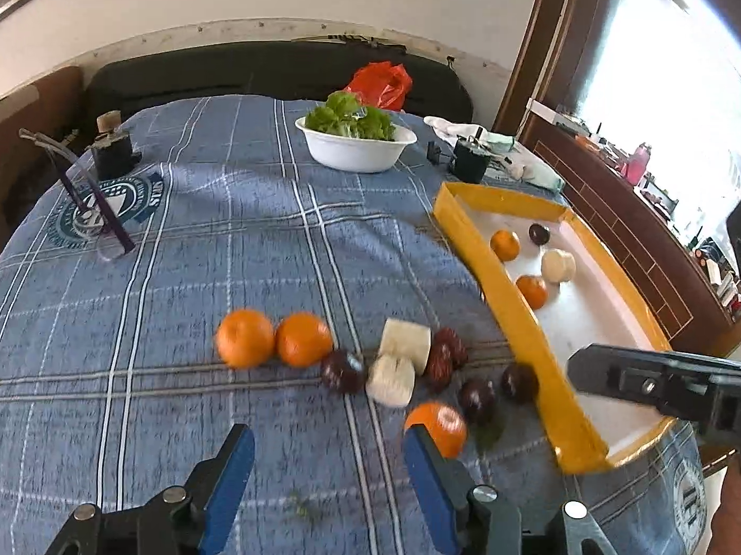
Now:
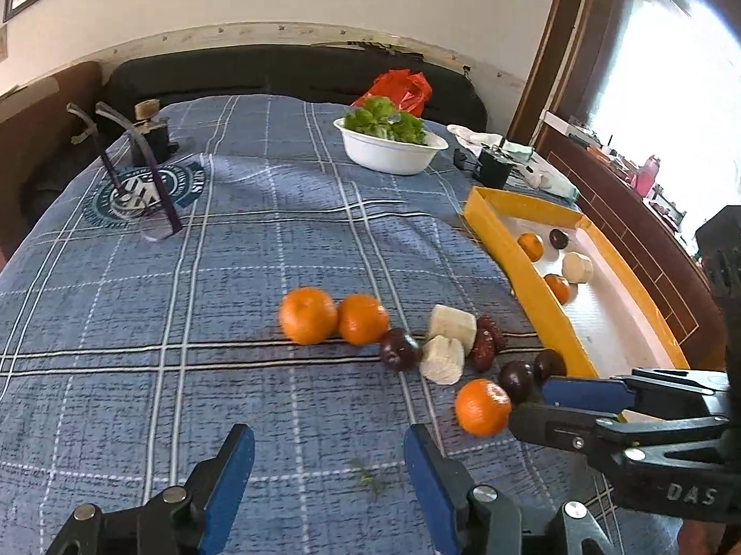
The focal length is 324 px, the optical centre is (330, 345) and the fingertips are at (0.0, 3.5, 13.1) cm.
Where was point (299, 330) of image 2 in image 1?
[233, 355]
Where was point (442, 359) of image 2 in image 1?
[388, 381]
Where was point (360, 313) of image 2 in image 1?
[300, 334]
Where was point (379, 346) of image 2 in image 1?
[320, 368]
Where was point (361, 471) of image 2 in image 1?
[297, 501]
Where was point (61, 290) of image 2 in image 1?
[25, 315]
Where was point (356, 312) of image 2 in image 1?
[295, 332]
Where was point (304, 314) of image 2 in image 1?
[237, 338]
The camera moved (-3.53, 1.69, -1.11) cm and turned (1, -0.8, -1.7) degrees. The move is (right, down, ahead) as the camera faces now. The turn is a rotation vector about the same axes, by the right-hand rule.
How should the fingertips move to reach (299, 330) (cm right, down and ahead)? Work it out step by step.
In image 1: (233, 355)
Lens distortion: small
With the camera's turn undone = (233, 355) rotated by (-1, 0.8, 1.7) degrees = (238, 358)
Shift in x = 238 - 299 = -61 px
Pixels from centre = 238 - 330 = -92 px
Depth = (focal length * move right - pixels from centre * move ahead) / shift = (324 * (-3.53) - (-92) * (-1.11)) / (-61) = (-1143.72 - 102.12) / (-61) = -1245.84 / (-61) = 20.4 cm
Right of the camera = (x - centre x) * depth / focal length = (299 - 330) * 20.4 / 324 = -2.0 cm
Down from the camera = (y - centre y) * depth / focal length = (330 - 345) * 20.4 / 324 = -0.9 cm
From the fingertips = (right, down, depth) - fingertips = (-2.0, -0.9, 20.4) - (0.0, 3.5, 13.1) = (-2.0, -4.4, 7.3) cm
Between the fingers? no
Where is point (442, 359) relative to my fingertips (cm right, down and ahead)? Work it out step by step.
In image 1: (388, 381)
Lens distortion: too large to triangulate
Estimated depth ~ 19.8 cm
Right of the camera ~ 7.2 cm
Down from the camera ~ 0.9 cm
From the fingertips = (right, down, depth) - fingertips = (7.2, 0.9, 19.8) - (0.0, 3.5, 13.1) = (7.2, -2.6, 6.7) cm
Between the fingers? no
